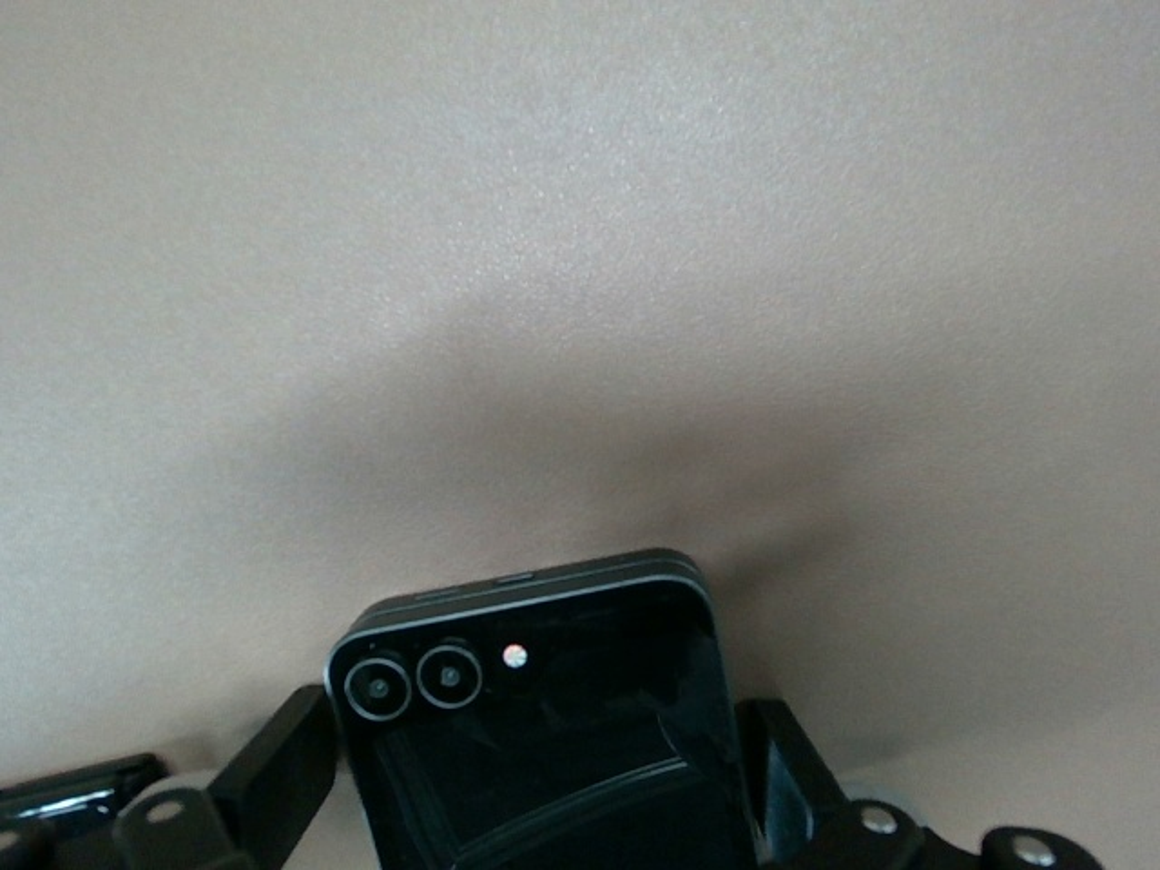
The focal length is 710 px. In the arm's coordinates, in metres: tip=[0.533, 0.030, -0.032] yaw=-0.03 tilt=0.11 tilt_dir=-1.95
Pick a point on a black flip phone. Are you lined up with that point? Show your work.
Black flip phone: at (544, 725)
Going straight down, the gripper lands at: (541, 708)
Gap right in the picture ≈ 0.005 m
Gap up in the picture ≈ 0.020 m (measured parallel to the ground, though from here the point appears below the landing spot)
Picture right, in the arm's axes = (cos(yaw), sin(yaw)) = (cos(-0.03), sin(-0.03)) = (1.000, -0.030)
Picture up, in the arm's axes = (-sin(yaw), cos(yaw)) = (0.030, 1.000)
Move = gap right × picture right + gap up × picture up = 0.005 × (1.000, -0.030) + 0.020 × (0.030, 1.000) = (0.006, 0.020) m
New position = tip + move = (0.533, 0.030) + (0.006, 0.020) = (0.539, 0.050) m
Length of the move = √(0.006² + 0.020²) = 0.021 m
Lined up (within 0.02 m)? 0.021 ≥ 0.02, so no
